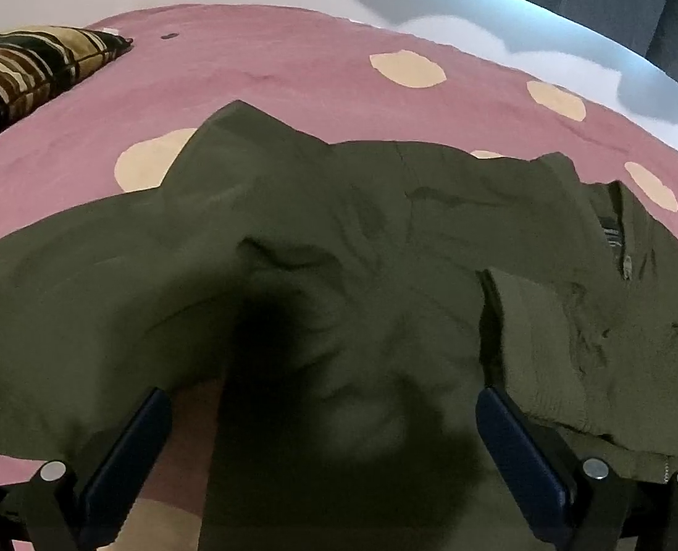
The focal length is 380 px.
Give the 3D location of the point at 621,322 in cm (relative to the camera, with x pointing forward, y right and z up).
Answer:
(21.7, 20.6, -3.3)

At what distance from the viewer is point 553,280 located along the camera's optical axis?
228mm

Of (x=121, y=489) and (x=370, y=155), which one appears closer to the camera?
(x=121, y=489)

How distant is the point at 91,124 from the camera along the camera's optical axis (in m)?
0.285

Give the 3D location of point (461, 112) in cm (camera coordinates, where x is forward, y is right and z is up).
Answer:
(37.6, 13.6, 17.9)

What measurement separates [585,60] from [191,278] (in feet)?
2.880

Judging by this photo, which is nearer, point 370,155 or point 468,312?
point 468,312

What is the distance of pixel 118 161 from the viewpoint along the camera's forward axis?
25.0cm

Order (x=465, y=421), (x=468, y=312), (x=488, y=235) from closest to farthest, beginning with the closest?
(x=465, y=421)
(x=468, y=312)
(x=488, y=235)

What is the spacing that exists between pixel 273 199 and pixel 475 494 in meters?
0.150

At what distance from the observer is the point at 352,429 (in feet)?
0.478

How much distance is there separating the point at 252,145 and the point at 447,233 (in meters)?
0.129

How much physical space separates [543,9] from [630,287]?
656 mm

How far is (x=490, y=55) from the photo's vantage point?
2.171ft

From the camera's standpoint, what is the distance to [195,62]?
1.277 ft

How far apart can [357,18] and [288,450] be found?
0.823m

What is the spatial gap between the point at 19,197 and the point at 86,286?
0.143m

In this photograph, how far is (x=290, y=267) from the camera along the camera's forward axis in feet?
0.504

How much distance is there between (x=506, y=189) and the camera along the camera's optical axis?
274mm

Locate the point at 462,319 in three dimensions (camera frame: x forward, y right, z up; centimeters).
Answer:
(18.9, 6.5, -2.2)

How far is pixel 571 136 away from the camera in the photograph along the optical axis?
1.326ft

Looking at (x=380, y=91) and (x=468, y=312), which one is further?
(x=380, y=91)

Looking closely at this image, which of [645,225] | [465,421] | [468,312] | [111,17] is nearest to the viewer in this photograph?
[465,421]
